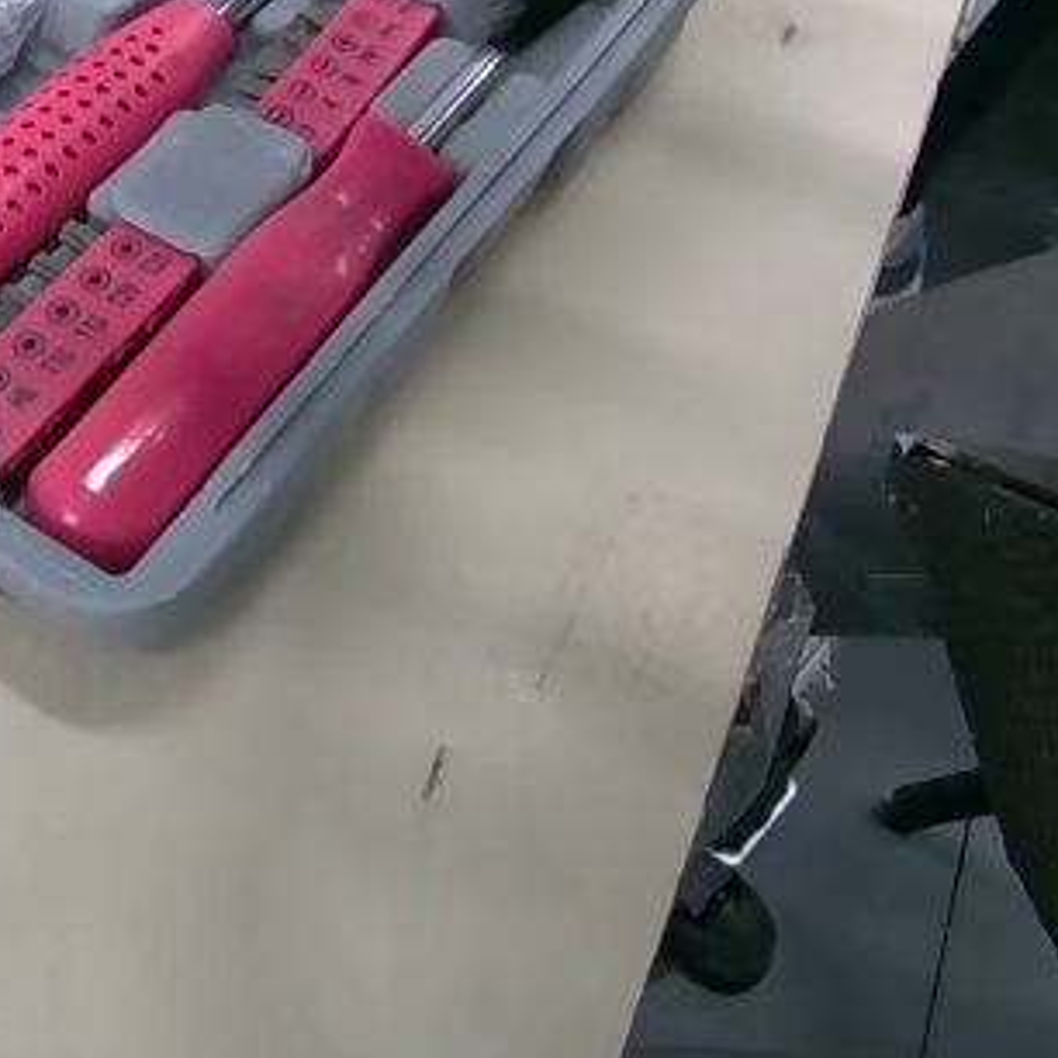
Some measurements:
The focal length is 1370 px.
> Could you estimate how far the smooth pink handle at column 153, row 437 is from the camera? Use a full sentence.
From the viewpoint of this photo, the smooth pink handle at column 153, row 437 is 0.184 meters away.
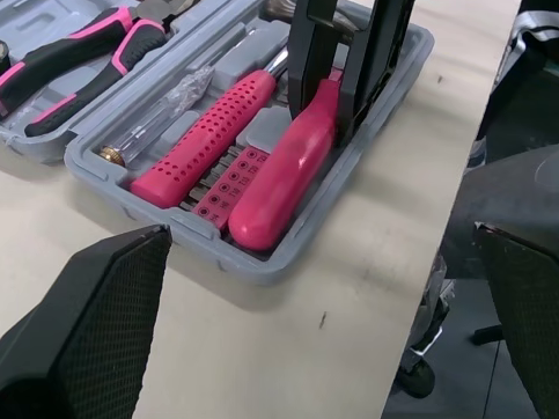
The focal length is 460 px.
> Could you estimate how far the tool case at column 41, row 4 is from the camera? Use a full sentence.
From the viewpoint of this photo, the tool case at column 41, row 4 is 0.287 meters away.
